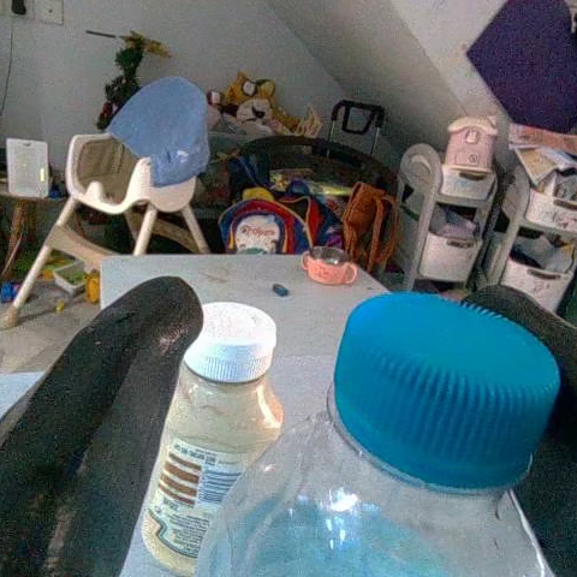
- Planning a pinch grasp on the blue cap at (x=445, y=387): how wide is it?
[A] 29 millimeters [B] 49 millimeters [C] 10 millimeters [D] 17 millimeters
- A
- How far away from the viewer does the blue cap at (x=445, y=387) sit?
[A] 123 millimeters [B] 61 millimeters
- B
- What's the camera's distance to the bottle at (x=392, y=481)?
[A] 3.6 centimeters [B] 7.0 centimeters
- B
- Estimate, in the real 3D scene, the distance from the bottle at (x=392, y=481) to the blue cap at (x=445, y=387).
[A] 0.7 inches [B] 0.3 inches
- A
